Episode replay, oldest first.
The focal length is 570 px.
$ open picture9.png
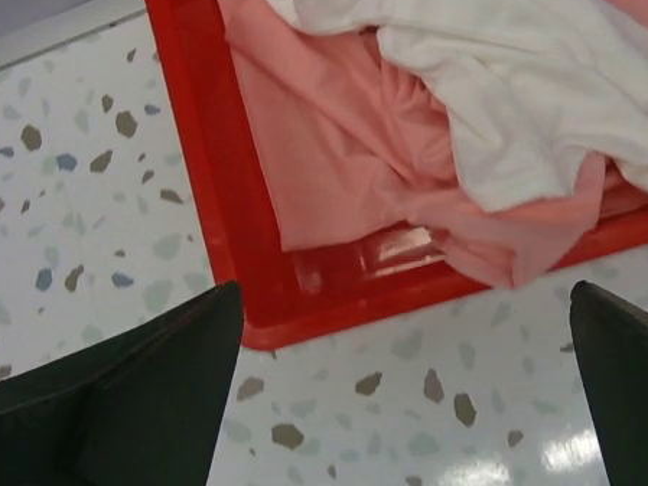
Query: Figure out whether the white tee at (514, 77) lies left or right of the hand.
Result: right
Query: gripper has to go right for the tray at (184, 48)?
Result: no
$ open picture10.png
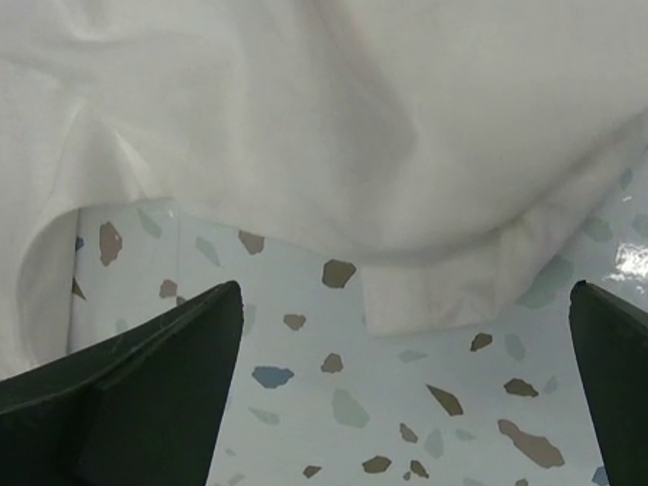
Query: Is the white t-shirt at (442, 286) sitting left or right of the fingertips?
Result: right
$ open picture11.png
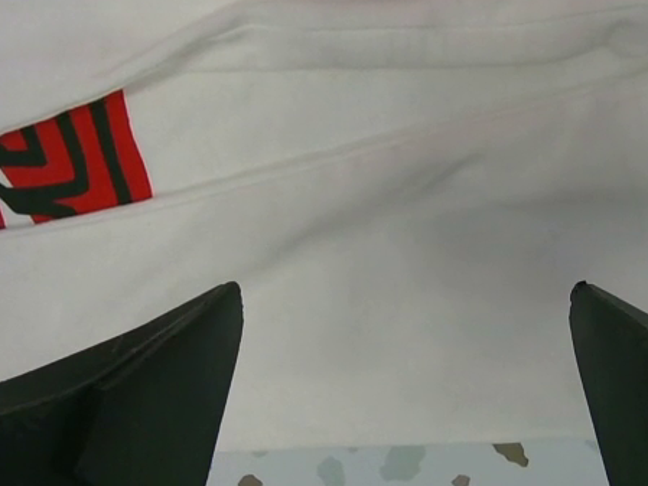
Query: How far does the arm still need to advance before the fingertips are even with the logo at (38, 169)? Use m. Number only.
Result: 0.089
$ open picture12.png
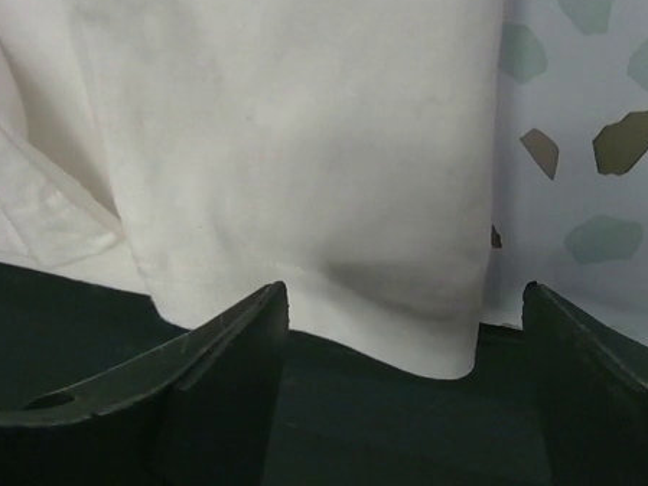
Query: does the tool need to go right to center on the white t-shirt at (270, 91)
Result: no
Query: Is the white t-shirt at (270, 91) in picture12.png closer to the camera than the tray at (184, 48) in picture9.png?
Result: yes
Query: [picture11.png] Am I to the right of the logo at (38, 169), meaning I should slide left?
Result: yes
